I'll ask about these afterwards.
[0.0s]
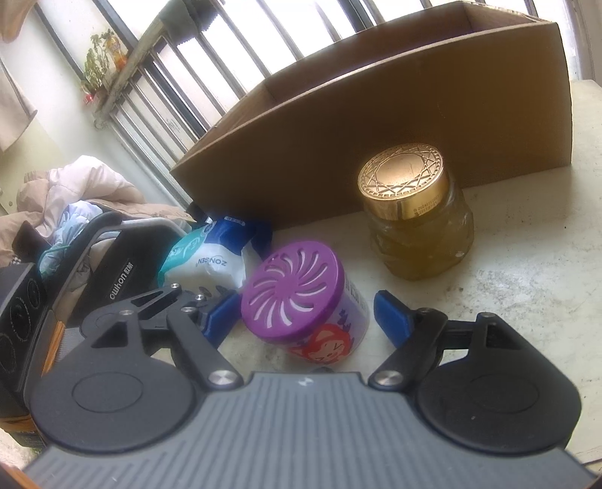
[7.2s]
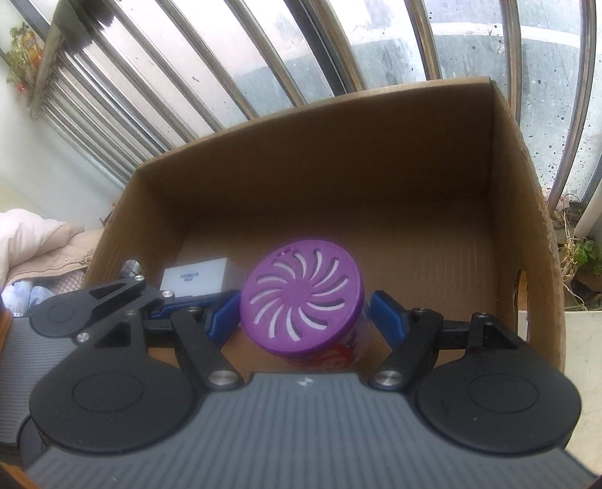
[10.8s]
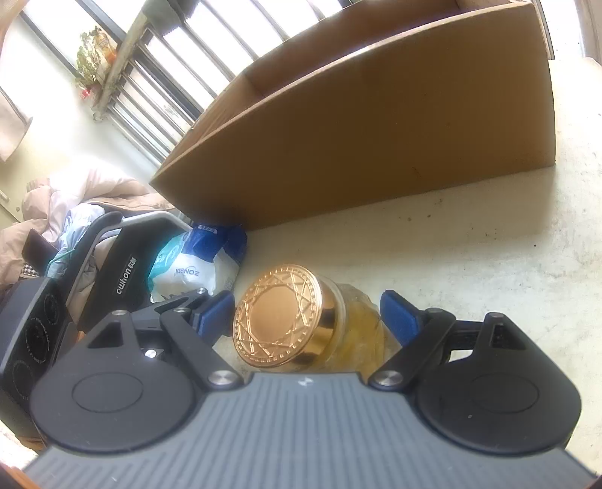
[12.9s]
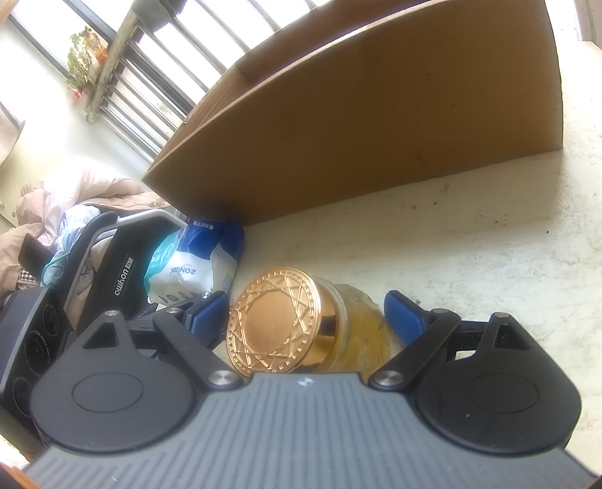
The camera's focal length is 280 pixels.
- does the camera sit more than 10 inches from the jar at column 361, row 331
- no
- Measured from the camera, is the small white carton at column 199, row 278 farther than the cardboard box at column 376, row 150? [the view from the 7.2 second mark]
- yes
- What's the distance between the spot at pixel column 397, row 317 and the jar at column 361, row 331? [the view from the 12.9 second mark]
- around 0.6 inches
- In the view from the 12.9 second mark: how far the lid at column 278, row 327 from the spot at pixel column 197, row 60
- around 38.7 inches
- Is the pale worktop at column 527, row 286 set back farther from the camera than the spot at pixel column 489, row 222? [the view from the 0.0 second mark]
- no
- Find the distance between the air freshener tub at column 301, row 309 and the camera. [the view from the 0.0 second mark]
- around 5.2 inches
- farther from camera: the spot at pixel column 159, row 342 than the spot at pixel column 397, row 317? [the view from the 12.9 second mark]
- no
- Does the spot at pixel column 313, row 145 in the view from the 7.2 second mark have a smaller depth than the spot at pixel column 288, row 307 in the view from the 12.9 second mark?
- no
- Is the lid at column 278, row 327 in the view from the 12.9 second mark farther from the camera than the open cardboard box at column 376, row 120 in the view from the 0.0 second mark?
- no
